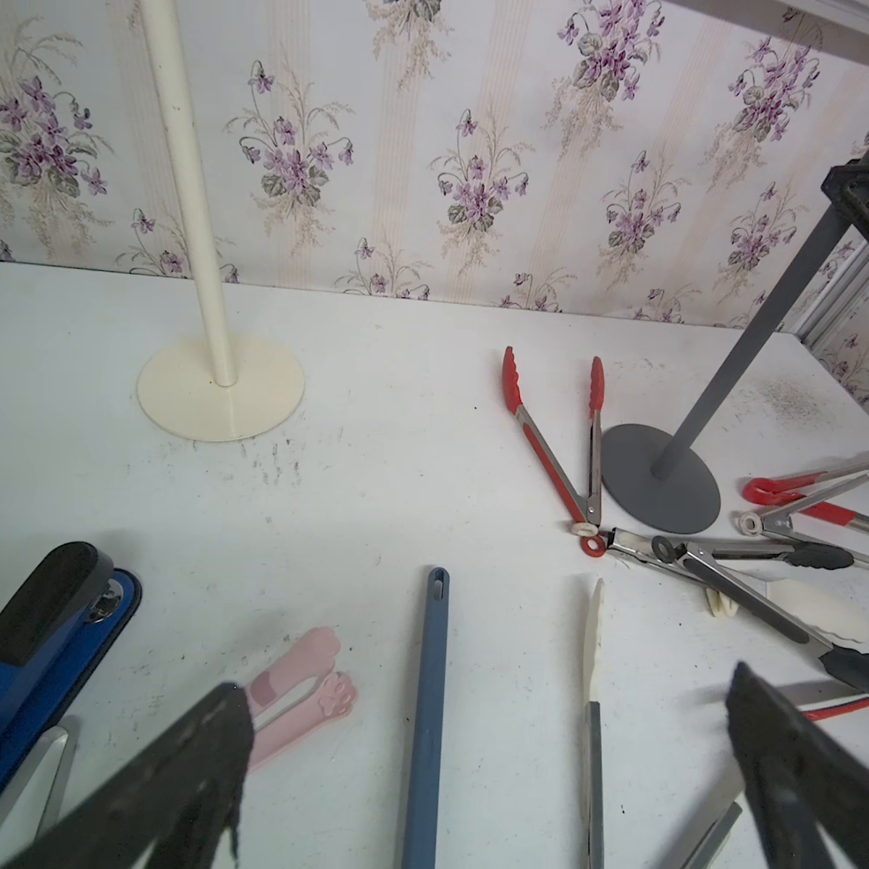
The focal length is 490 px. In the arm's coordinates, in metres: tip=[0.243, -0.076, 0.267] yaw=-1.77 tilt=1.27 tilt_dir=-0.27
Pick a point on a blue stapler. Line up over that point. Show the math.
Blue stapler: pixel (58, 626)
Where the gripper would land: (383, 866)
Gap right in the image ≈ -0.194 m
Gap up in the image ≈ 0.085 m
Image right, in the arm's axes = (cos(yaw), sin(yaw)) = (cos(-1.77), sin(-1.77)) = (-0.198, -0.980)
Image up, in the arm's axes = (-sin(yaw), cos(yaw)) = (0.980, -0.198)
Move = gap right × image right + gap up × image up = -0.194 × (-0.198, -0.980) + 0.085 × (0.980, -0.198) = (0.122, 0.173) m
Goal = tip + move = (0.243, -0.076) + (0.122, 0.173) = (0.365, 0.097) m
Distance to move = √(0.122² + 0.173²) = 0.212 m
Lined up before moving (within 0.02 m)? 0.212 ≥ 0.02, so no
